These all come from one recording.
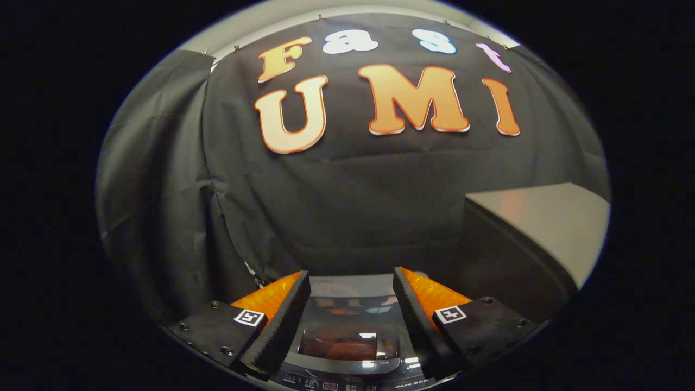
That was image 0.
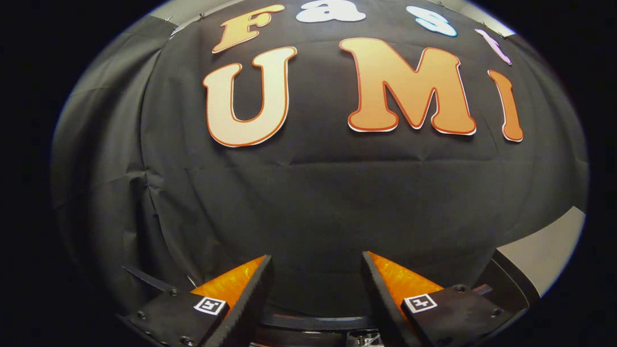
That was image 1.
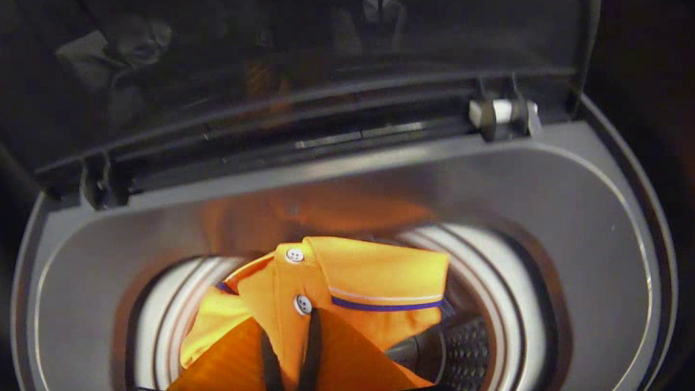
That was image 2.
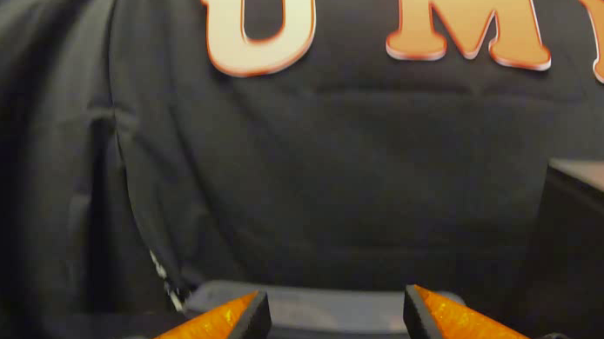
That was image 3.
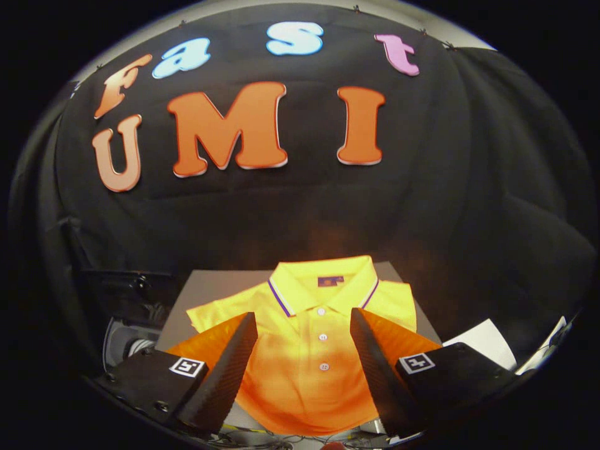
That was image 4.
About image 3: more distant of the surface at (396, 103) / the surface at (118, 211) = surface at (118, 211)
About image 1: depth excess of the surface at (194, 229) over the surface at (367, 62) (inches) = 8.4
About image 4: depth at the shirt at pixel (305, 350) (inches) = 7.1
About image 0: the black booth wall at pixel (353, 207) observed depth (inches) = 26.1
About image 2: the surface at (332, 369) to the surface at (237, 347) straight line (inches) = 1.5
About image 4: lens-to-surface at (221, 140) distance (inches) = 21.3
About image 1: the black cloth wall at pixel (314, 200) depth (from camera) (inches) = 19.3
